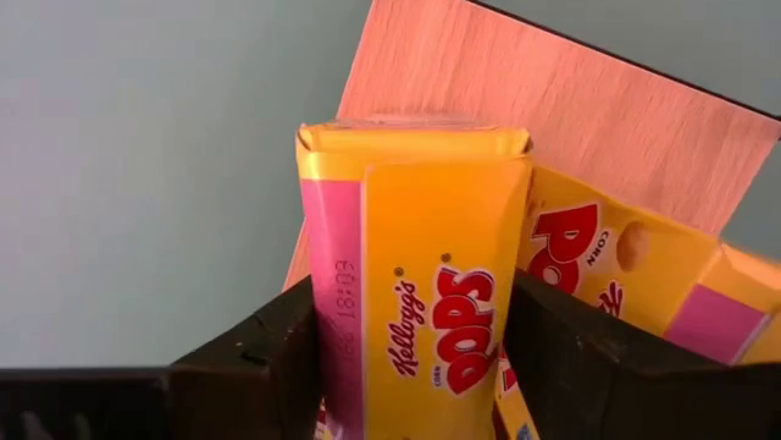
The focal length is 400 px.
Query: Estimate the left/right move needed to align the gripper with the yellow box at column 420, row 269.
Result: 0.5 centimeters to the left
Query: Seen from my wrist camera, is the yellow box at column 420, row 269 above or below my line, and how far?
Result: 2.2 centimeters up
